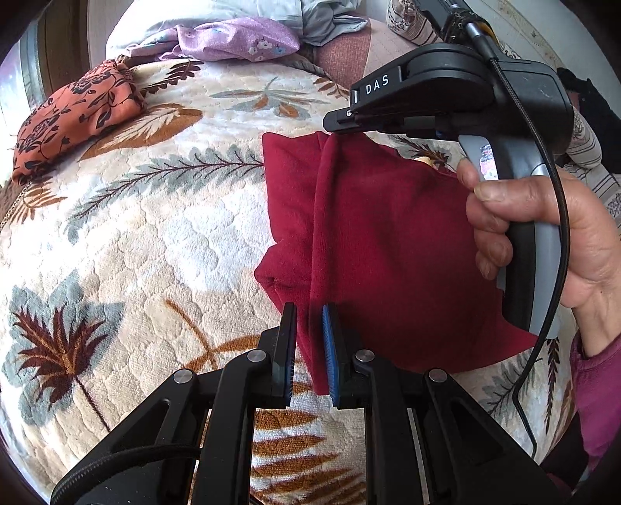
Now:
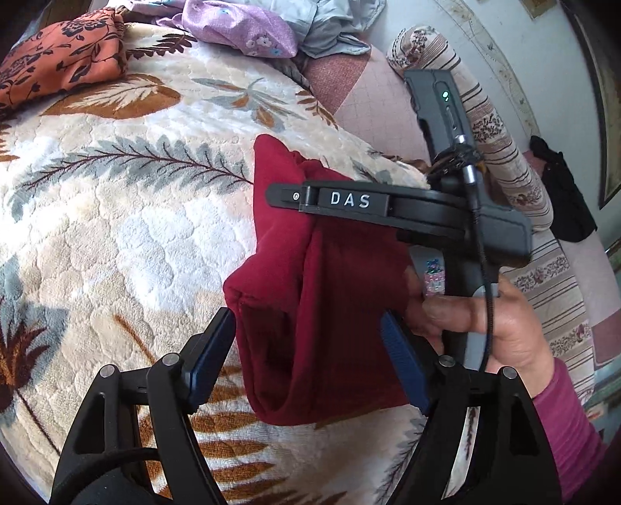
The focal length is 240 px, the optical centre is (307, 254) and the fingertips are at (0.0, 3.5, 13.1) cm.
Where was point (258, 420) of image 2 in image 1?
[307, 389]
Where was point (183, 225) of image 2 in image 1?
[223, 215]
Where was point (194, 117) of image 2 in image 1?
[218, 126]
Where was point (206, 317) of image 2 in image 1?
[252, 292]
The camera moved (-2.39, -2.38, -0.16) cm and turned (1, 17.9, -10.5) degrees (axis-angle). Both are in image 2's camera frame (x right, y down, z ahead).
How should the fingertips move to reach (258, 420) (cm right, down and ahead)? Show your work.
Same point in image 1: (307, 389)
Lens distortion: too large to triangulate
Depth: about 12.1 cm
Right of the camera: about -3.0 cm
Down from the camera: about 10.3 cm
Offset = (right, down, depth) - fingertips = (-3.0, 10.3, 12.1) - (0.0, 3.5, 13.1) = (-3.0, 6.8, -1.0) cm
If I closed now, would that point be between the fingertips? no
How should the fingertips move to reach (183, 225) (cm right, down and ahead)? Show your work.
Same point in image 1: (223, 215)
Lens distortion: too large to triangulate
Depth: about 15.7 cm
Right of the camera: about -9.0 cm
Down from the camera: about -2.1 cm
Offset = (right, down, depth) - fingertips = (-9.0, -2.1, 15.7) - (0.0, 3.5, 13.1) = (-9.0, -5.6, 2.6) cm
If I closed now, would that point be between the fingertips? no
